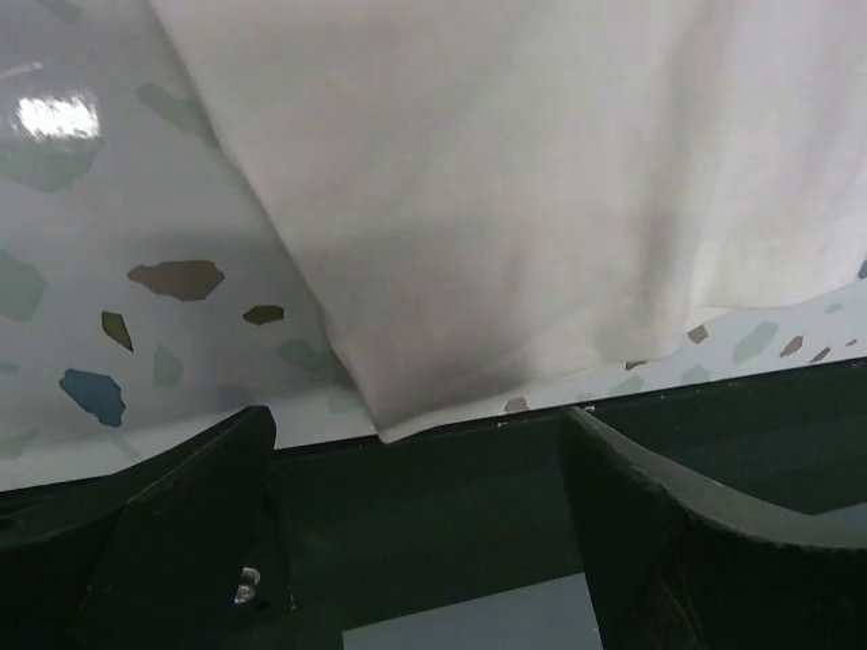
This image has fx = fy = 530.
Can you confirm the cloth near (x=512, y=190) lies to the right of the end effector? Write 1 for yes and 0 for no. 1
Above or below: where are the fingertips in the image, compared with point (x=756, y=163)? below
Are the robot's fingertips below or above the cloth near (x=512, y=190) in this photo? below
